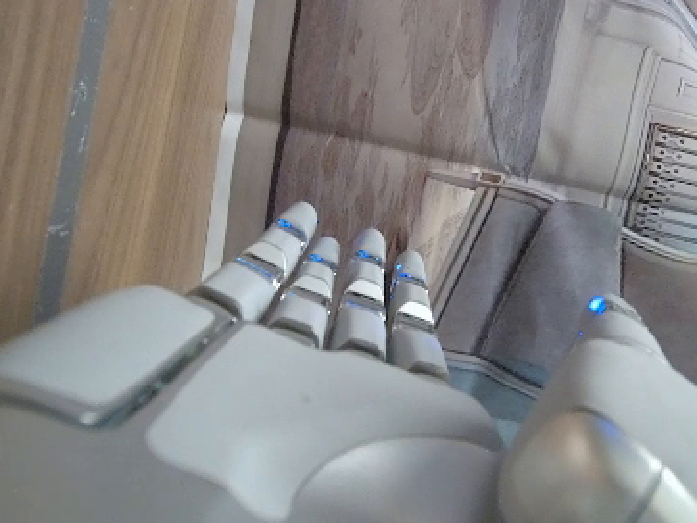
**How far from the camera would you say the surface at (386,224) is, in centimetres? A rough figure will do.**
Roughly 41 cm.

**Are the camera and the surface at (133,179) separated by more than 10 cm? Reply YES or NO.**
YES

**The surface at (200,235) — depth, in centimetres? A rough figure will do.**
Looks like 41 cm.

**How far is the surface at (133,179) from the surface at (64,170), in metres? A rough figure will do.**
0.06 m

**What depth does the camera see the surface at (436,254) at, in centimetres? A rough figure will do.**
41 cm.

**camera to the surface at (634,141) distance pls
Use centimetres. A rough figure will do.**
Roughly 37 cm from the viewpoint.

